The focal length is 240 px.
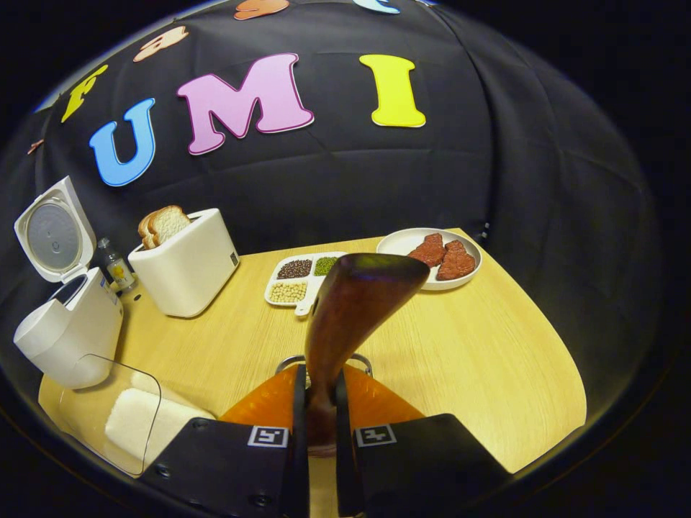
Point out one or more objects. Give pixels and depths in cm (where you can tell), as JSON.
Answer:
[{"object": "cooker", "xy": [66, 324]}, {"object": "white toaster", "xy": [188, 266], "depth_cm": 32.6}, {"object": "small bottle", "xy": [112, 266]}, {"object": "chopstick holder", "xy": [287, 361]}, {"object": "wooden spoon", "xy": [360, 288], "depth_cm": 7.7}]

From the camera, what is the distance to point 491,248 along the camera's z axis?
0.723 m

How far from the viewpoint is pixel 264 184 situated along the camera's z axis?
552 mm

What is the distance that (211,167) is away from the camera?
499 mm

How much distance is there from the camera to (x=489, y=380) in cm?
19.1

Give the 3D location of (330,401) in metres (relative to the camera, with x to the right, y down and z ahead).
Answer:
(-0.005, 0.082, 0.097)

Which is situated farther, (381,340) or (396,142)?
(396,142)

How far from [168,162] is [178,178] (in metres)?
0.070

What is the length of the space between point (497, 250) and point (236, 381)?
0.854 m

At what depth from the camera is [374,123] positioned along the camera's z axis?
50.6 cm

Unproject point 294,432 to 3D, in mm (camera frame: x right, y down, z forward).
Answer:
(-16, 74, 62)

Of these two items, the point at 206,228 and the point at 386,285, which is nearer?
the point at 386,285

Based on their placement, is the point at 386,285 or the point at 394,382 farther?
the point at 394,382

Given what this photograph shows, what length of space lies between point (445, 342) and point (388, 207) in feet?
1.544

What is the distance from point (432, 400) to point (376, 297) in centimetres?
20.9

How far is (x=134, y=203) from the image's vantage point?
0.484 metres

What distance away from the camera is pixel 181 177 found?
49.1cm

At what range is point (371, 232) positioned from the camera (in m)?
0.669
